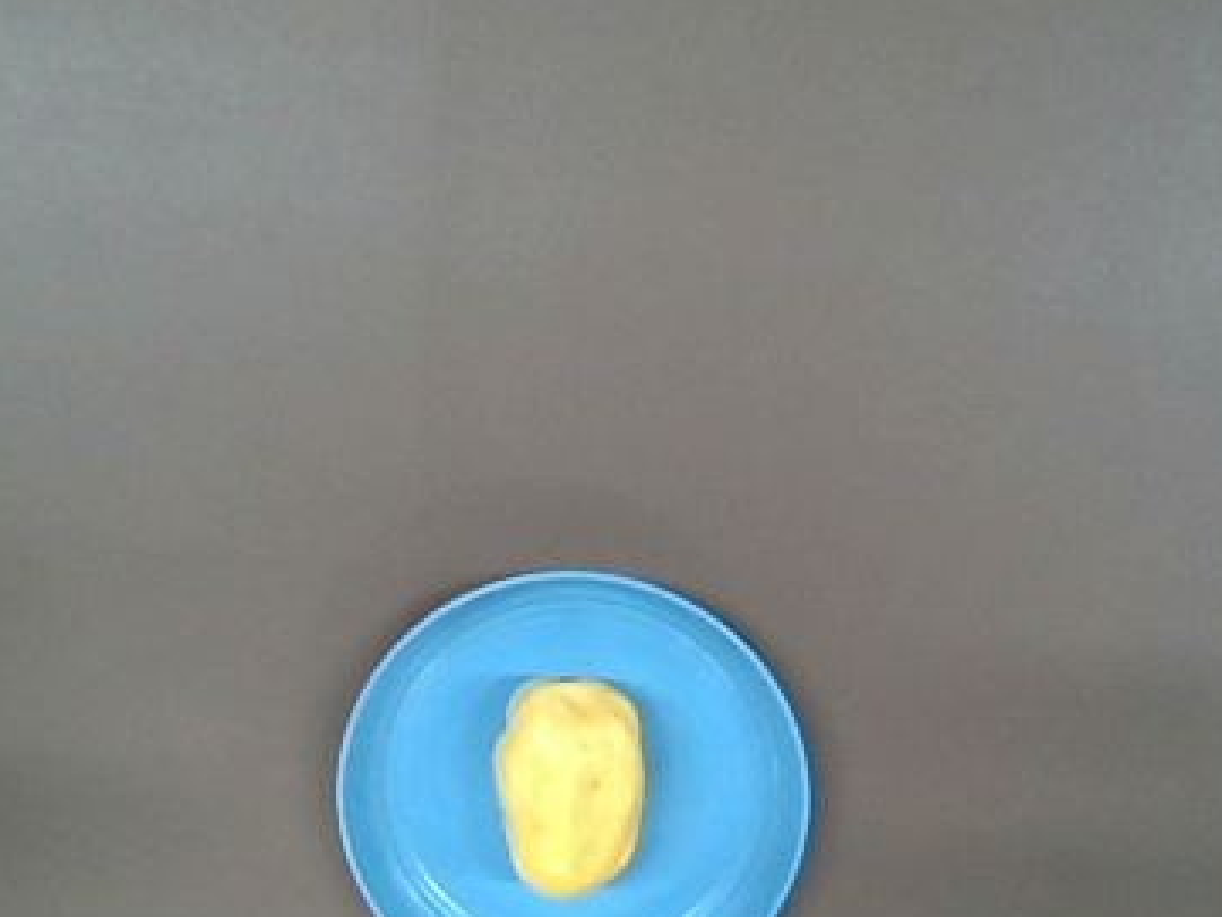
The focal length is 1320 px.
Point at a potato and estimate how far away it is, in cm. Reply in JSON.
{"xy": [571, 786], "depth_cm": 51.4}
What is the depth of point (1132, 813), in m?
0.565
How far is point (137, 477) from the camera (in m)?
0.546
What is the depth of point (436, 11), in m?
0.503
